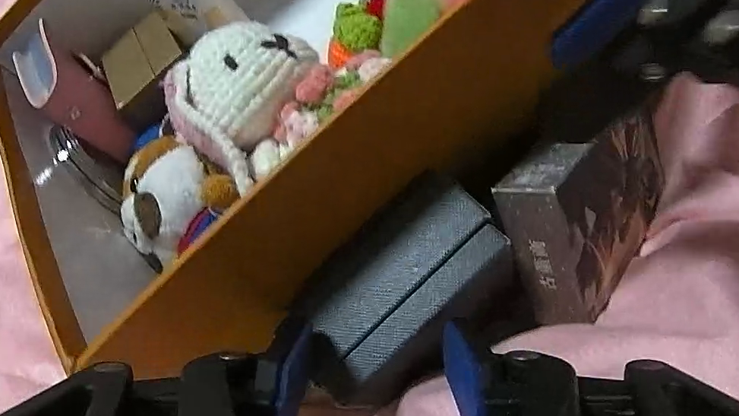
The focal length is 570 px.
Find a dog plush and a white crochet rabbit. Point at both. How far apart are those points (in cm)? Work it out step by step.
Dog plush: pixel (168, 199), depth ≈ 22.0 cm
White crochet rabbit: pixel (244, 86), depth ≈ 20.7 cm
Offset across the image ≈ 5.5 cm
Depth offset = 22.0 - 20.7 = 1.3 cm
Straight-line distance = √(offset across the image² + depth offset²) = √(5.5² + 1.3²) = 5.7 cm
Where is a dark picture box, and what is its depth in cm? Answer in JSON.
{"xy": [585, 222], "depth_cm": 16.9}
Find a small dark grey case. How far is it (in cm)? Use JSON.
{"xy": [402, 275], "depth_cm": 16.4}
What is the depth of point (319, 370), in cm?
16.0
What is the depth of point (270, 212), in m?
0.148
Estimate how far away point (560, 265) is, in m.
0.168
